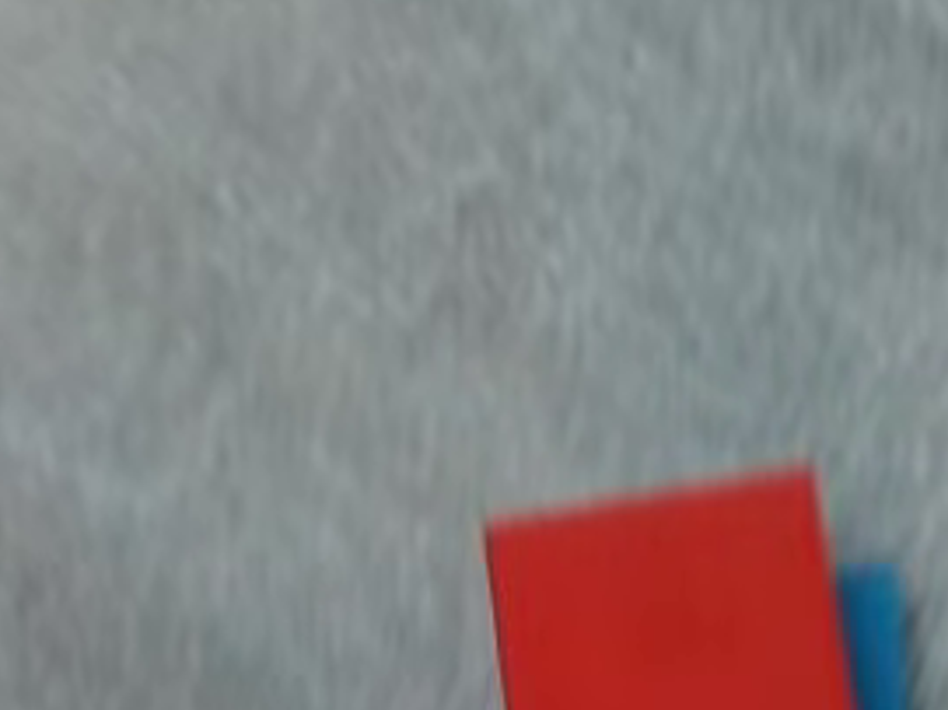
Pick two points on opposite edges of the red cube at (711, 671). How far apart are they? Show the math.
Physical size ~ 4.2 cm
Edge pixels: (504, 708), (848, 648)
Size in the image = sqrt((848 - 504)**2 + (708 - 648)**2) = 349 px
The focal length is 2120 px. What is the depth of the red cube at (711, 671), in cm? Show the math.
Distance = focal length * physical size / size in the image = 2120 * 4.2 / 349 = 25.5 cm
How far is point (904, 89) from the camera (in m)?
0.331
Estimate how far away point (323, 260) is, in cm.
33.5
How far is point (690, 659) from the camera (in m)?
0.256
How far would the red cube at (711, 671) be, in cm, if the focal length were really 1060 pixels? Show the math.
Distance = focal length * physical size / size in the image = 1060 * 4.2 / 349 = 12.8 cm
